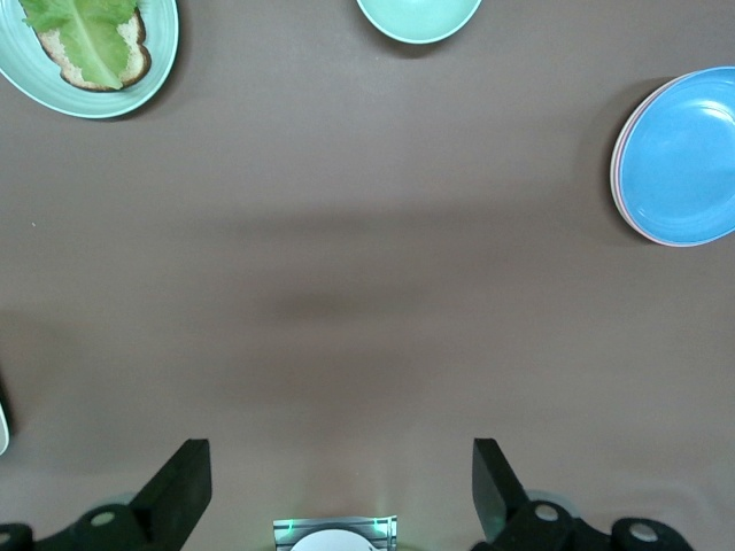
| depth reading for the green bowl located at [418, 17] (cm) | 46 |
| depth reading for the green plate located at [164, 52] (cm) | 46 |
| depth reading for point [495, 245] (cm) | 56 |
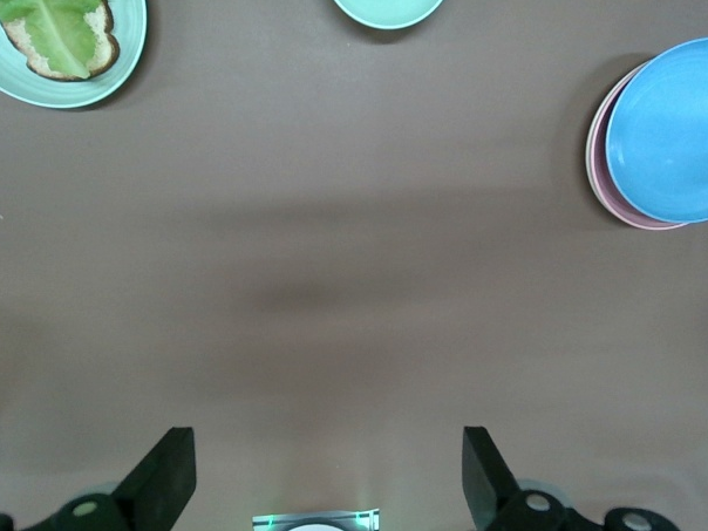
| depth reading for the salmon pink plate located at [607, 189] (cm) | 54 |
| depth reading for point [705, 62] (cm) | 50 |
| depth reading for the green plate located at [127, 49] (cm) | 47 |
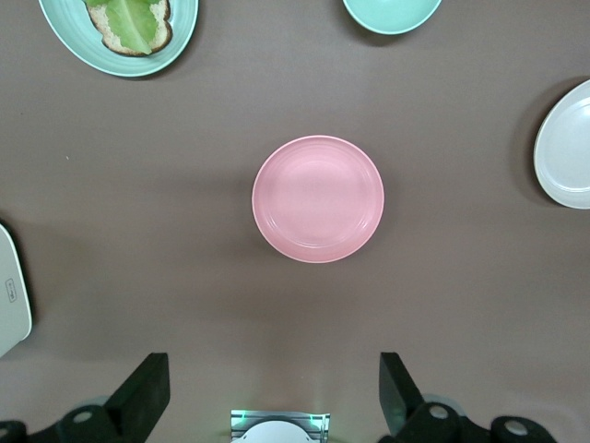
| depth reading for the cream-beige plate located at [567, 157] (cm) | 54 |
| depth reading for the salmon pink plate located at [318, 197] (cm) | 56 |
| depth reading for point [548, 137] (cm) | 52 |
